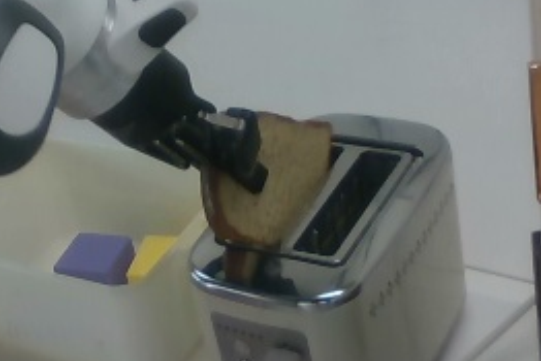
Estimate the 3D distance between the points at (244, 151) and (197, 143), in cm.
3.7
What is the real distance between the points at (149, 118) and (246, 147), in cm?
7.8
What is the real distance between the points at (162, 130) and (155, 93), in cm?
3.1
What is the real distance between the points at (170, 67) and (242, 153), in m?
0.088
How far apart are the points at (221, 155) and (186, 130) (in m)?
0.044
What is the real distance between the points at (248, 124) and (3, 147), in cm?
22.0
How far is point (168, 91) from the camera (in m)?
0.883
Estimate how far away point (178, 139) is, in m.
0.922
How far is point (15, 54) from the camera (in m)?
0.754
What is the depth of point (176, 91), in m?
0.887
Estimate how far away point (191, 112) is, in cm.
89.9
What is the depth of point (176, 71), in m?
0.893
